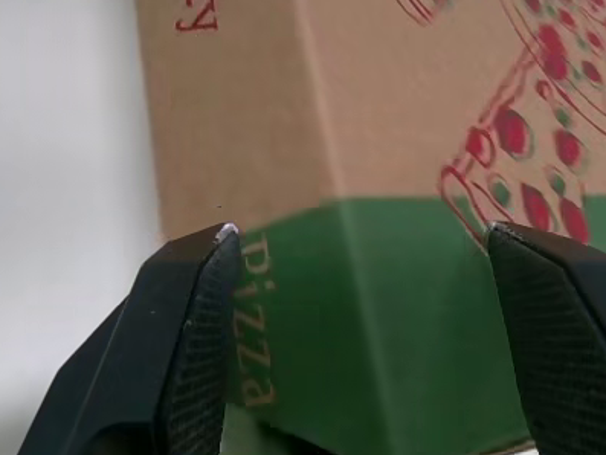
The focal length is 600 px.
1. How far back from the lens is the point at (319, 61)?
10.5cm.
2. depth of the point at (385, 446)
8.9cm.
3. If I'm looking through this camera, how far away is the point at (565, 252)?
8.2cm.
